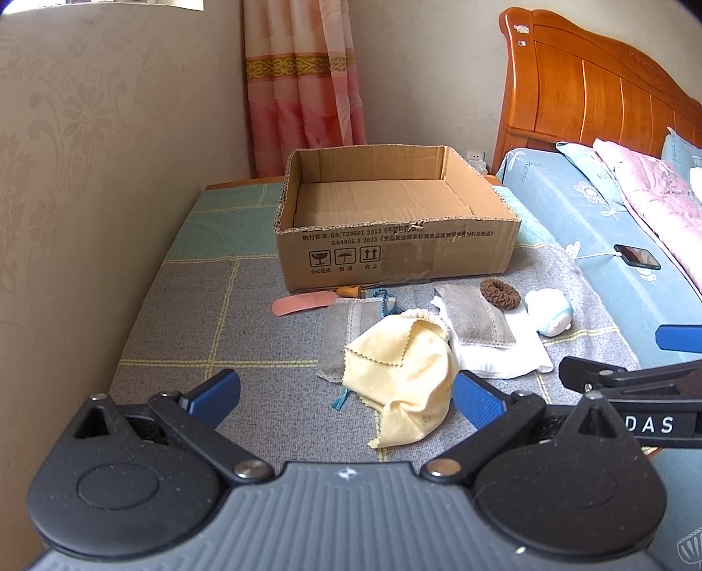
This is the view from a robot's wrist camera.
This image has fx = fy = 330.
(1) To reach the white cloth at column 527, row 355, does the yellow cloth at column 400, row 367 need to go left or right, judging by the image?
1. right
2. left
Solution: 1
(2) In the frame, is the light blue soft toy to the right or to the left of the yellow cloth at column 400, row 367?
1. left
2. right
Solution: 2
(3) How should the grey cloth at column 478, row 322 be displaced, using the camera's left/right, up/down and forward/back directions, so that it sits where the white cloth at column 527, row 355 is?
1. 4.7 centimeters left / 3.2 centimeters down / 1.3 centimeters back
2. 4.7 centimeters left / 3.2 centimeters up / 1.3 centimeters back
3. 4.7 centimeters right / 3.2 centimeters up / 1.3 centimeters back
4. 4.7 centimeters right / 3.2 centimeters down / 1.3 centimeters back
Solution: 4
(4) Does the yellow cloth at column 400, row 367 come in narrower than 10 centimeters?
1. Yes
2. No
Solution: 1
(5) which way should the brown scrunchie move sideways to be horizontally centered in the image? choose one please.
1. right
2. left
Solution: 2
